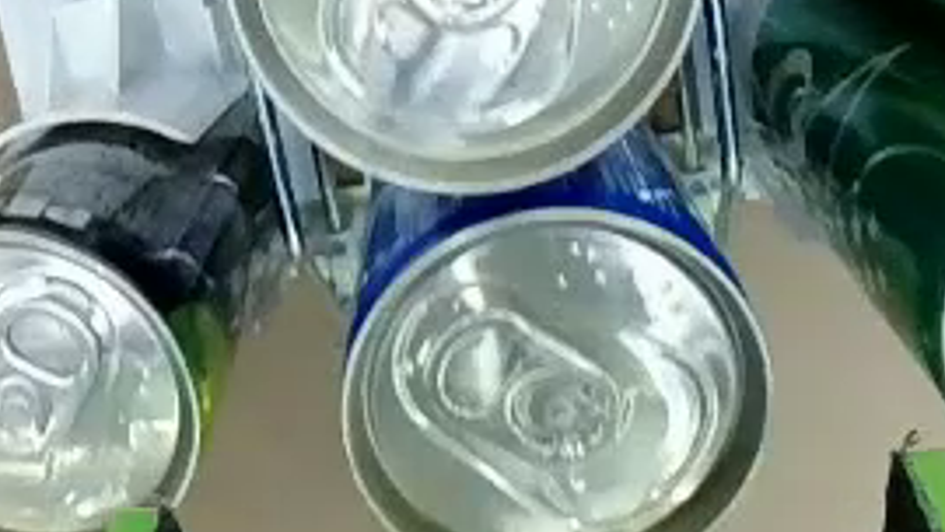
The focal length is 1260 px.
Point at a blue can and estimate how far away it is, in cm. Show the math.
Pixel: (551, 390)
Opposite edges: (344, 440), (760, 344)
Span in the image = √((760 − 344)² + (440 − 344)²) = 427 px
True span ≈ 5.1 cm
Depth = focal length × true span / span in the image = 1260 × 5.1 / 427 = 15.0 cm
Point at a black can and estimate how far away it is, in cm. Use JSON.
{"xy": [26, 390], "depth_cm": 16.3}
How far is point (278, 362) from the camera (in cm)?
30.4
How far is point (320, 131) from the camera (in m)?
0.136
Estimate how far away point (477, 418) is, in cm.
14.8
